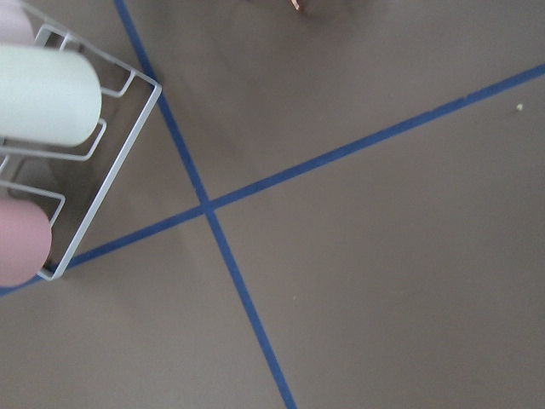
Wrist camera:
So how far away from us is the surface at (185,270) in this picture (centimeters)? 39.1 cm
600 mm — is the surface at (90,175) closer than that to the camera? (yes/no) Yes
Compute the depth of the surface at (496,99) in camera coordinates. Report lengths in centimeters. 36.7 cm
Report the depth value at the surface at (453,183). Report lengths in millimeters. 371 mm
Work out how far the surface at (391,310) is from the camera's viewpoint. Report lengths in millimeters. 378 mm
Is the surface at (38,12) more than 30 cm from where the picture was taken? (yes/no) Yes
